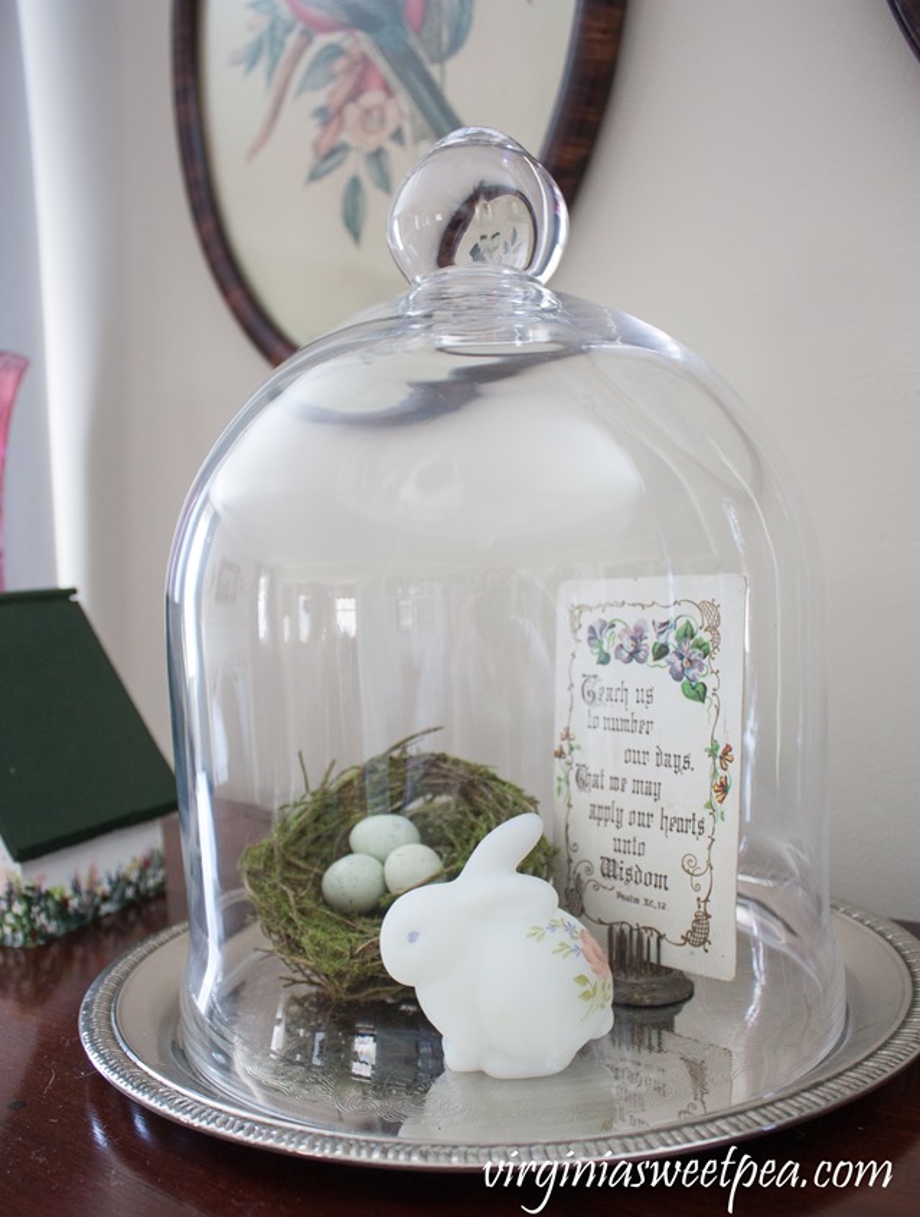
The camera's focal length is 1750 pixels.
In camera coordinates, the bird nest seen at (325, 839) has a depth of 60.6 cm.
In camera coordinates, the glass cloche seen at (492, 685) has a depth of 64.0 cm.
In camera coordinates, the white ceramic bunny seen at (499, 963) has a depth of 50.5 cm.
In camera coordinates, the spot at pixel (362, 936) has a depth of 55.0 cm.
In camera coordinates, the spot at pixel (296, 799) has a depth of 62.7 cm.
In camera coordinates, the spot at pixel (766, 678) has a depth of 59.2 cm.
